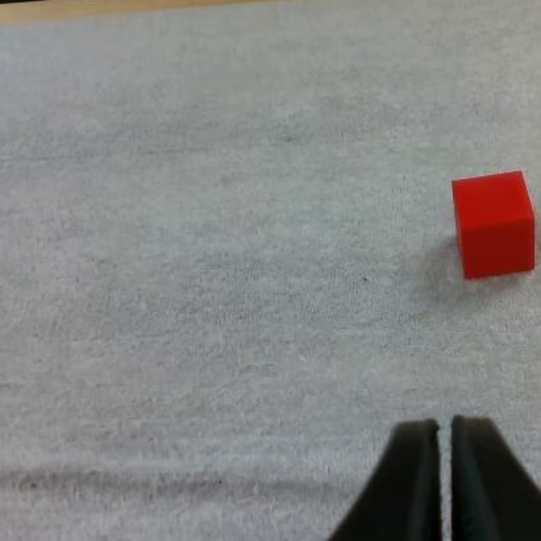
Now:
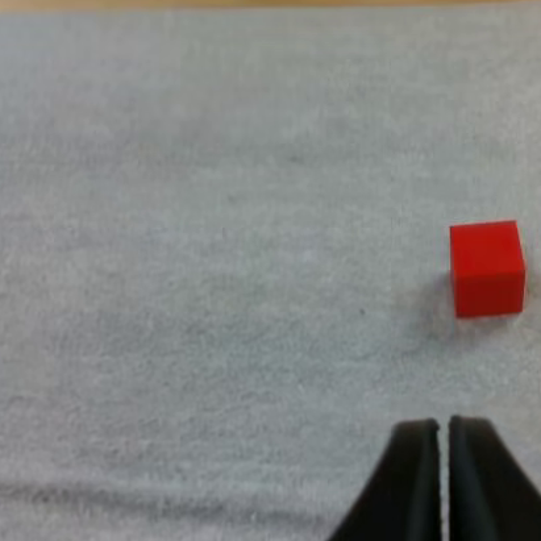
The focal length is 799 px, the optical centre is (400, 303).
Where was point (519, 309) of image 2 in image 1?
[530, 267]
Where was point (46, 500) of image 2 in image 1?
[34, 486]
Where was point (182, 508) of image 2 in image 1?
[178, 485]
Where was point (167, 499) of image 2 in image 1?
[163, 476]
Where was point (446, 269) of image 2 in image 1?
[452, 231]
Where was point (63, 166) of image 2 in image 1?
[53, 161]
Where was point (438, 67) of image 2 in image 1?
[434, 43]
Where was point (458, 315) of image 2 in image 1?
[467, 276]
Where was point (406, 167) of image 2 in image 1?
[405, 138]
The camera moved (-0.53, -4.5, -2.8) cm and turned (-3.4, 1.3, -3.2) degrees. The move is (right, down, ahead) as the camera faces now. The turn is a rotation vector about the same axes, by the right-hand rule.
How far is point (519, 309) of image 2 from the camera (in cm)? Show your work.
Same point in image 1: (530, 267)
Lens distortion: small
Corrected for the turn = (530, 267) rotated by (3.4, -1.3, 3.2) degrees = (515, 226)
Shift in y = 226 - 309 = -83 px
Pixels from centre = 226 - 303 = -77 px
Depth = (focal length * move down - pixels from centre * move ahead) / shift = (799 * (-4.5) - (-77) * (-2.8)) / (-83) = (-3595.5 - 215.6) / (-83) = -3811.1 / (-83) = 45.9 cm
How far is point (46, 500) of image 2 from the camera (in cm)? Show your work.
Same point in image 1: (34, 486)
Lens distortion: small
Corrected for the turn = (34, 486) rotated by (3.4, -1.3, 3.2) degrees = (8, 417)
Shift in y = 417 - 500 = -83 px
Pixels from centre = 417 - 303 = 114 px
Depth = (focal length * move down - pixels from centre * move ahead) / shift = (799 * (-4.5) - 114 * (-2.8)) / (-83) = (-3595.5 - (-319.2)) / (-83) = -3276.3 / (-83) = 39.5 cm
